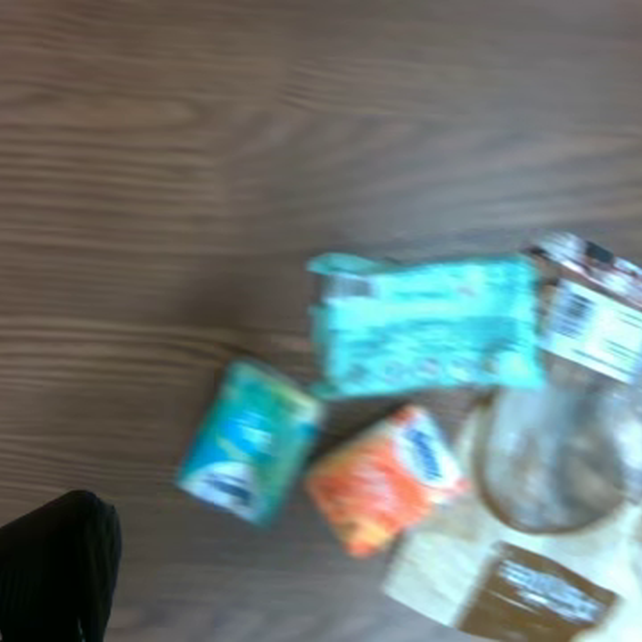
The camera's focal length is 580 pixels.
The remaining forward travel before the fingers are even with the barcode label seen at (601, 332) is 0.196m.
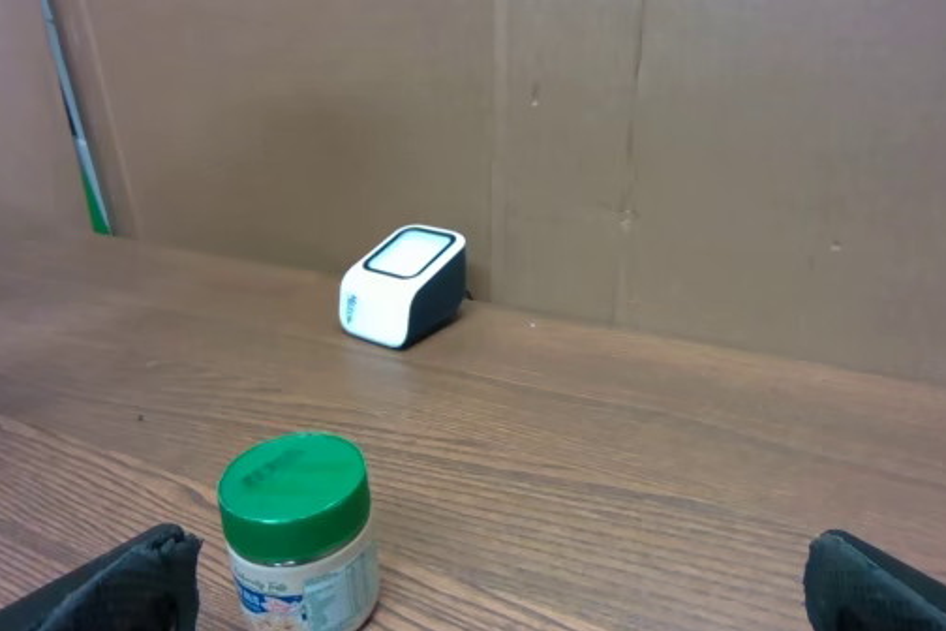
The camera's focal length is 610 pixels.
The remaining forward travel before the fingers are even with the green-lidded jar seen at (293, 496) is 0.139m.
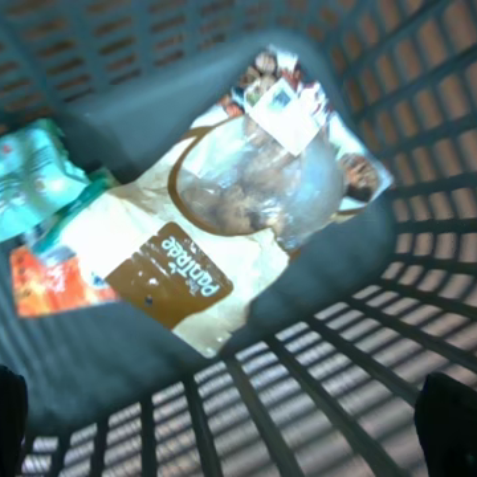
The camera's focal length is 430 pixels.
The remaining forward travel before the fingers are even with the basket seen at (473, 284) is 0.166m.
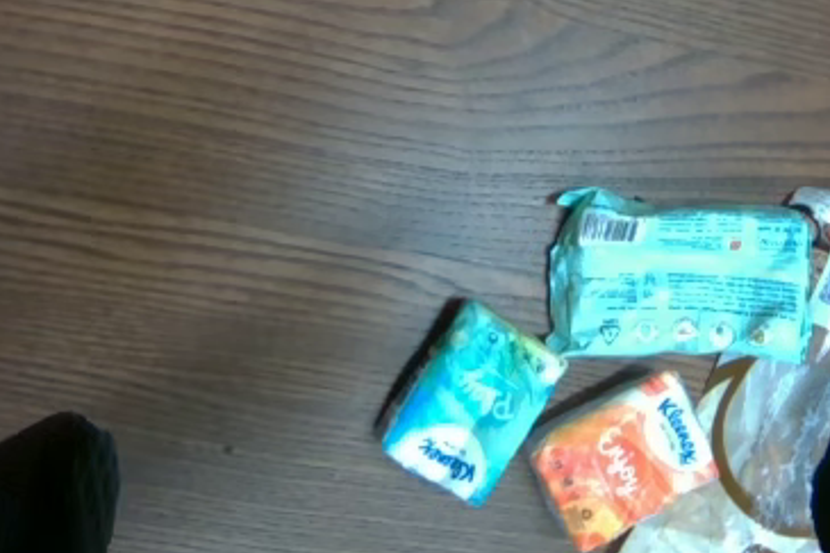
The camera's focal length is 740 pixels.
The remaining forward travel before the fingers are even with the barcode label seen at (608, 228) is 0.220m.
